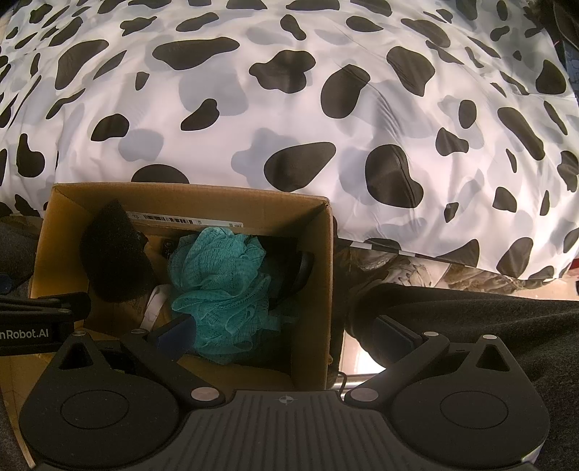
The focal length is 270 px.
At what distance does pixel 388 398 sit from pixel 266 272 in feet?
0.607

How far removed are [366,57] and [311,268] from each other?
0.258 m

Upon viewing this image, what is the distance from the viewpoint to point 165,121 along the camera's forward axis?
0.741 feet

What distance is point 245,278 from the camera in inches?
8.60

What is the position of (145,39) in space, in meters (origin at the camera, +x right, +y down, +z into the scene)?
(-0.187, -0.281, 0.239)

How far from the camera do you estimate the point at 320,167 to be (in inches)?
9.60

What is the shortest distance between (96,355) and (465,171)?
1.101 ft

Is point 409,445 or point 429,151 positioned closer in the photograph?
point 409,445

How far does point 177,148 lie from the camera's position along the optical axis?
23.0 cm

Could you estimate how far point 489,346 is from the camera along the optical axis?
0.071 meters

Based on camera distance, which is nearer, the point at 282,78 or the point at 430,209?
the point at 282,78

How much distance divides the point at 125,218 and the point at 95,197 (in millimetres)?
50

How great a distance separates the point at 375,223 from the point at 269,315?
14.6cm

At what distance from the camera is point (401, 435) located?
0.138 ft

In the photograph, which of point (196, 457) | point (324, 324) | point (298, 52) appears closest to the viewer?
point (196, 457)

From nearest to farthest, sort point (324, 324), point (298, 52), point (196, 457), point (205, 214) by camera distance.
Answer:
1. point (196, 457)
2. point (324, 324)
3. point (205, 214)
4. point (298, 52)

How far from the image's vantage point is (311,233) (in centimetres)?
22.2

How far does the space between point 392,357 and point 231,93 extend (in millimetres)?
257

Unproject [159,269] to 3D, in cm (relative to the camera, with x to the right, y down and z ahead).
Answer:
(-15.1, 2.1, 30.0)

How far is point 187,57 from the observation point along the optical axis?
0.236 metres

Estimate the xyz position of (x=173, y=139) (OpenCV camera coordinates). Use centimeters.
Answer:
(-10.7, -10.7, 22.8)

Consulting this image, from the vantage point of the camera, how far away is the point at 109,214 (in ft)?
0.648

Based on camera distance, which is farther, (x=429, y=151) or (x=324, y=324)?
(x=429, y=151)
